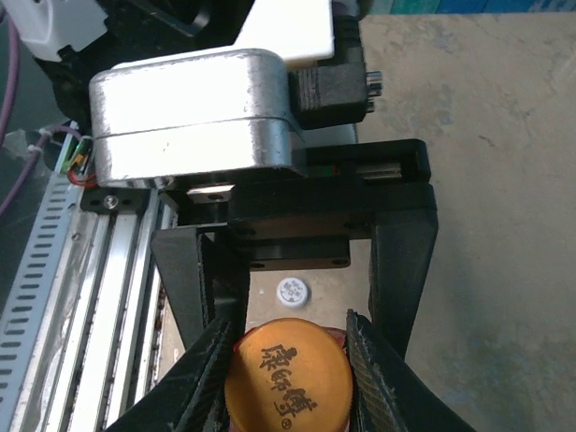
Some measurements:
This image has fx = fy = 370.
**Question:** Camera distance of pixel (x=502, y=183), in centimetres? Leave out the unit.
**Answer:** 41.9

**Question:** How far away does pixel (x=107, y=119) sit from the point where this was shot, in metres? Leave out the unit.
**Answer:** 0.073

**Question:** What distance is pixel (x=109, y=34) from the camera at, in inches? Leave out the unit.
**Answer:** 12.1

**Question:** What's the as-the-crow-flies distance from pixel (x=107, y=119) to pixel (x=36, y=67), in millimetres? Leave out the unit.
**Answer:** 586

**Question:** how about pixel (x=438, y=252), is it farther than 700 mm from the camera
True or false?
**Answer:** False.

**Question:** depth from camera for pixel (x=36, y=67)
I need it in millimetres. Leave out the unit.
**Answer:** 517

